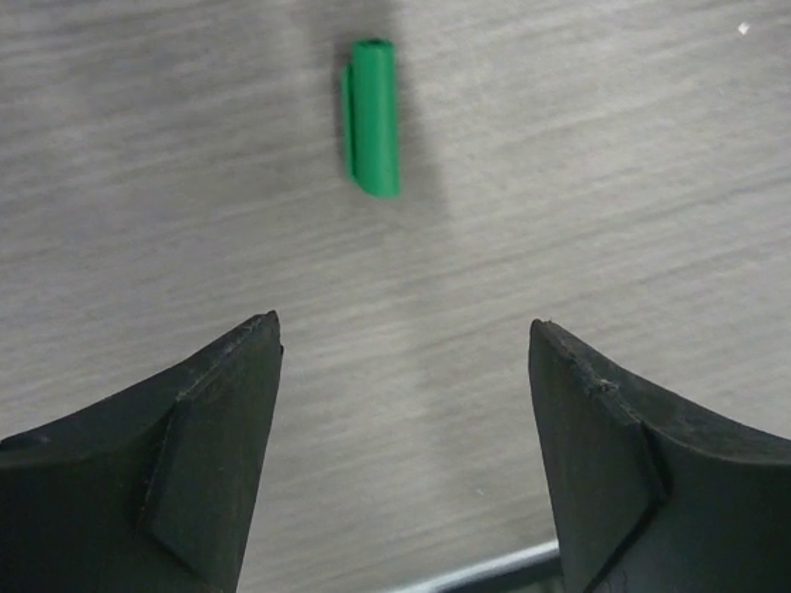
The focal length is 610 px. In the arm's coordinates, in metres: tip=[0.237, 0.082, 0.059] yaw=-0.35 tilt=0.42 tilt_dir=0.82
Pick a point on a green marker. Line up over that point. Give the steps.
Green marker: pixel (370, 75)
Going straight down, the gripper lands at: (378, 242)
Offset right in the picture ≈ -0.002 m
Offset up in the picture ≈ 0.053 m
Picture right, in the arm's axes = (cos(yaw), sin(yaw)) = (cos(-0.35), sin(-0.35)) = (0.939, -0.343)
Picture up, in the arm's axes = (-sin(yaw), cos(yaw)) = (0.343, 0.939)
Move = offset right × picture right + offset up × picture up = -0.002 × (0.939, -0.343) + 0.053 × (0.343, 0.939) = (0.016, 0.050) m
New position = tip + move = (0.237, 0.082) + (0.016, 0.050) = (0.253, 0.132) m
Length of the move = √(0.016² + 0.050²) = 0.052 m
Lined up to begin with (within 0.02 m)? 0.052 ≥ 0.02, so no
